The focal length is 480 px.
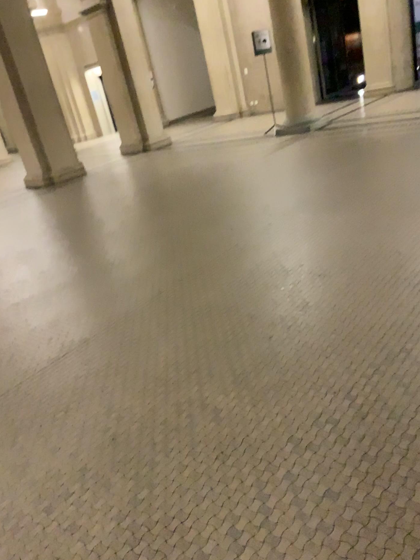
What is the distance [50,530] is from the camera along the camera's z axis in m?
1.71

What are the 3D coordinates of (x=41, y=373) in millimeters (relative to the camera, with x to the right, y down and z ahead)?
(-949, 530, 2742)

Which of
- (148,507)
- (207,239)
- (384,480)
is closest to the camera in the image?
(384,480)

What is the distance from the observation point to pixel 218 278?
3.42m

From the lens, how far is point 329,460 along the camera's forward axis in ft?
5.63

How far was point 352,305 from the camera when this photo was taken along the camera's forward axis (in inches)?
104

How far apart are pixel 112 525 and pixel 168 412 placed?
58 centimetres

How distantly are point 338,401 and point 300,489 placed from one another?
465 mm

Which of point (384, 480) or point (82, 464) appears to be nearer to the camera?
point (384, 480)

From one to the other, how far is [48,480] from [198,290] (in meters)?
1.65

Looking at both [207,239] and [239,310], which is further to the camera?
[207,239]

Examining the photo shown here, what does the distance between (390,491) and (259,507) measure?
0.42m

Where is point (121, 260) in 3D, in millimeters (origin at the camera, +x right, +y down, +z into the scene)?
(-785, -172, 4276)

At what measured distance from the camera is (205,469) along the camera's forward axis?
181cm

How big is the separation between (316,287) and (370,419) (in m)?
1.21

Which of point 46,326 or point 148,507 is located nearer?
point 148,507

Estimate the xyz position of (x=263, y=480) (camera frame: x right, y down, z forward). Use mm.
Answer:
(188, 699, 1699)

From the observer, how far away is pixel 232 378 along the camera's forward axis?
90.3 inches

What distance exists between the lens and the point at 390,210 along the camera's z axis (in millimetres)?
3919

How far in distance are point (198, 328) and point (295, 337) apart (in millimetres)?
602

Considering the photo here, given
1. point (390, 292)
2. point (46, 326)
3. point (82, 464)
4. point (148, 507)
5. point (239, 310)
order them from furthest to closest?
point (46, 326), point (239, 310), point (390, 292), point (82, 464), point (148, 507)

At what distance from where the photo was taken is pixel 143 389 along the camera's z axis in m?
2.37

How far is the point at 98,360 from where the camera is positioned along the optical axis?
2.73 m
